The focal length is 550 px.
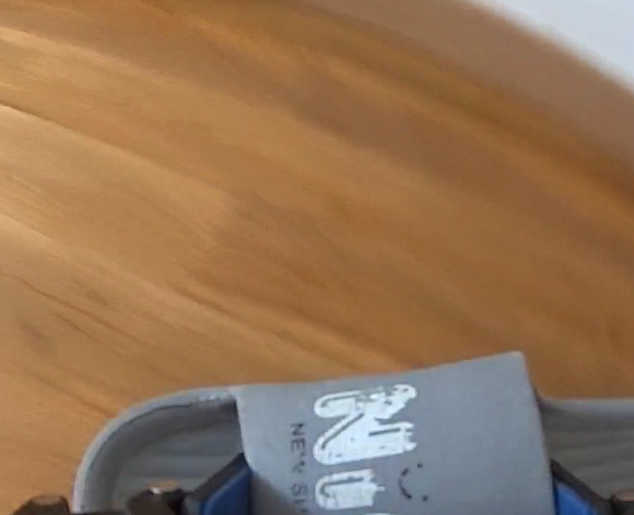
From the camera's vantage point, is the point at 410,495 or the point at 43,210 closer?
the point at 410,495

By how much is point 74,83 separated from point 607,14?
12.93 inches

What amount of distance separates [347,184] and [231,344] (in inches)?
4.17

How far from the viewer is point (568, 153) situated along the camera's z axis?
13.06 inches

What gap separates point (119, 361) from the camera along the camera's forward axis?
0.715ft

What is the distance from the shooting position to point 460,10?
32.7 centimetres

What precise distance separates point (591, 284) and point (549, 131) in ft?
0.384

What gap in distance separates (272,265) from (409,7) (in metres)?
0.211

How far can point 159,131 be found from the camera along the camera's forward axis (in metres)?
0.282

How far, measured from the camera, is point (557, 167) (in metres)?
0.323

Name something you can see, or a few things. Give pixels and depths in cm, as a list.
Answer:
- wooden floor (178, 185): 26.6 cm
- grey slide sandal (391, 464): 11.5 cm

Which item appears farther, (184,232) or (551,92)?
(551,92)

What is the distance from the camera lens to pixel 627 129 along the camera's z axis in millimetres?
332

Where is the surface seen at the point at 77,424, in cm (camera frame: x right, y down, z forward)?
(-10.1, 6.4, 20.2)

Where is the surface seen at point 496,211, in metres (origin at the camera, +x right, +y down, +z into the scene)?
(0.099, -0.027, 0.293)

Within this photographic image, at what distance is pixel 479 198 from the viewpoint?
295 millimetres

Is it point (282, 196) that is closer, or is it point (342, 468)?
point (342, 468)

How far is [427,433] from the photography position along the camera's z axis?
11.6 cm
